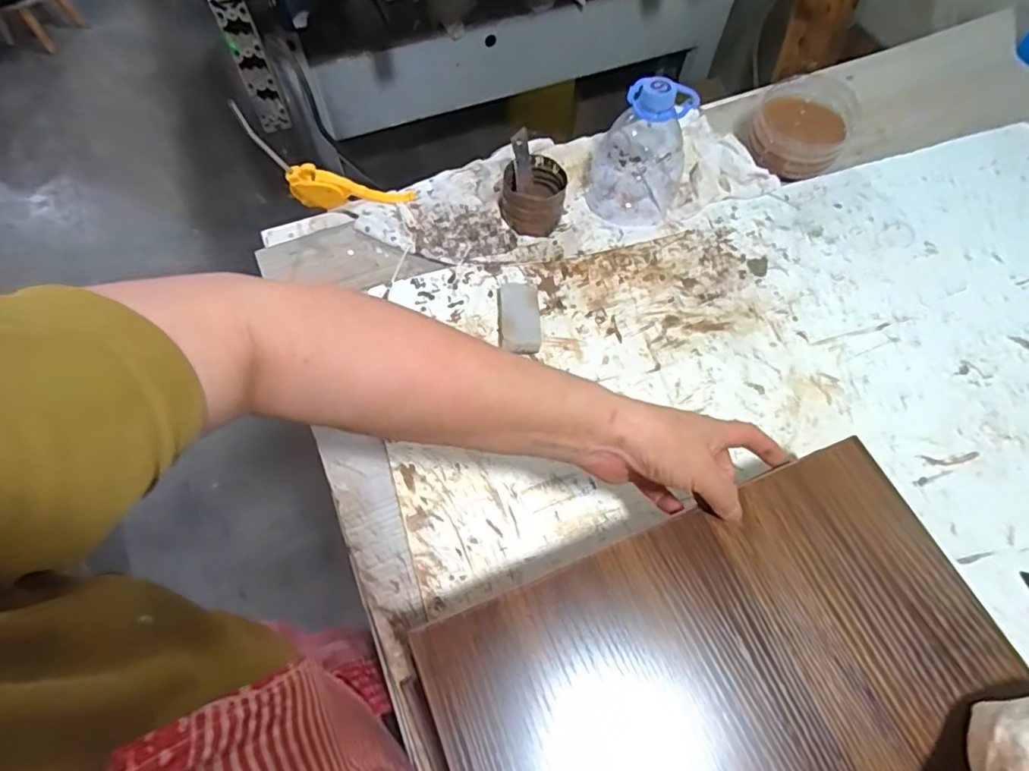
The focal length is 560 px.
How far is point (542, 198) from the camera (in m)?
0.549
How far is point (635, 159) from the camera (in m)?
0.517
